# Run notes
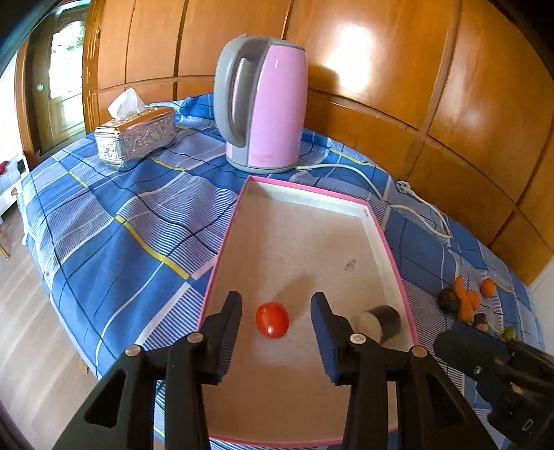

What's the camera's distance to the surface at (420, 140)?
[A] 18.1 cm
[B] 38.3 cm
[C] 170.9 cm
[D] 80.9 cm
B

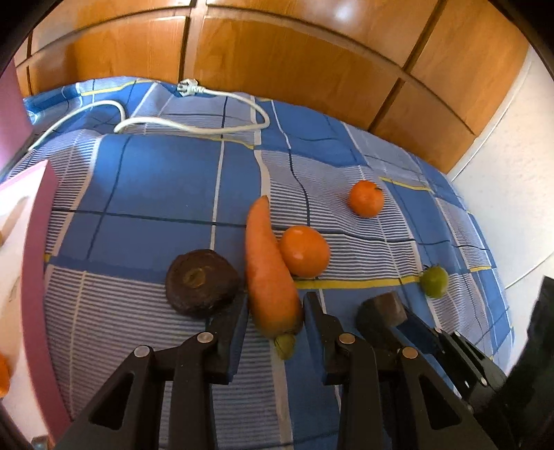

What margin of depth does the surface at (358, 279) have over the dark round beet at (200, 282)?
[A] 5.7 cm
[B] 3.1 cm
A

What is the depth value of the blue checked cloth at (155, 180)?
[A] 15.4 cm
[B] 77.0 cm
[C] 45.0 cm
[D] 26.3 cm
A

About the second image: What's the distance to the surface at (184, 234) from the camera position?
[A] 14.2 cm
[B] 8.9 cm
A

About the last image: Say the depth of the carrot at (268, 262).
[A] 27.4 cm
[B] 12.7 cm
B

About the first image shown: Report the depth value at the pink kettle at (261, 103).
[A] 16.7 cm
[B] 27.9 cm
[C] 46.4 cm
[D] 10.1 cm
B

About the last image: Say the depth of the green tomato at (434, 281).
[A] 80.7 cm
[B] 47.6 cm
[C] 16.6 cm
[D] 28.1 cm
C

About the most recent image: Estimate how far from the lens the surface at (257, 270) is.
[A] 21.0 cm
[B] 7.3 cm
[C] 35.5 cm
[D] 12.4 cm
D

